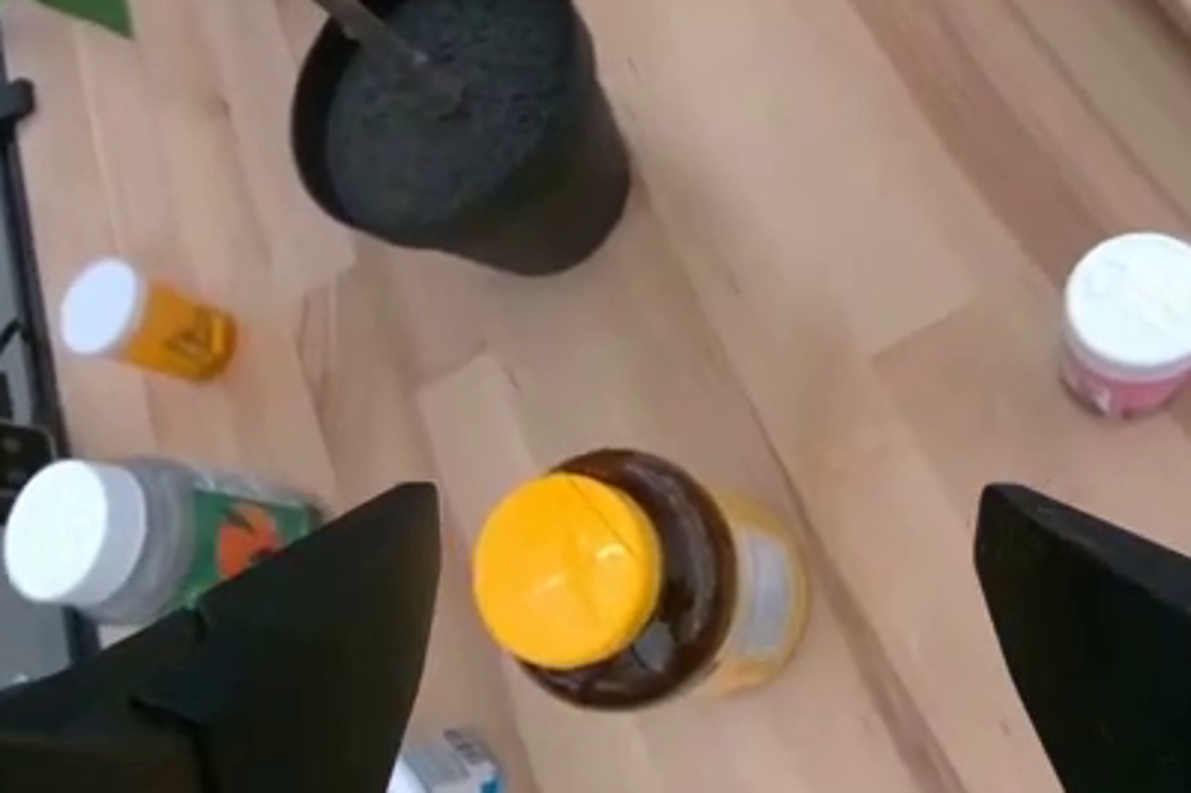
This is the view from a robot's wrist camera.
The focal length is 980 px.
Which is the far one, the yellow cap seen at 564,546 or the black plant pot? The black plant pot.
What is the depth value of the white bottle cap seen at 79,513, in centimeters? 33.7 centimetres.
From the yellow cap seen at 564,546, how far is the black plant pot seen at 519,207, in centimeters? 14.5 centimetres.
How wide is the yellow cap seen at 564,546 from the gripper's point of view, in centimeters? 4.8 centimetres.
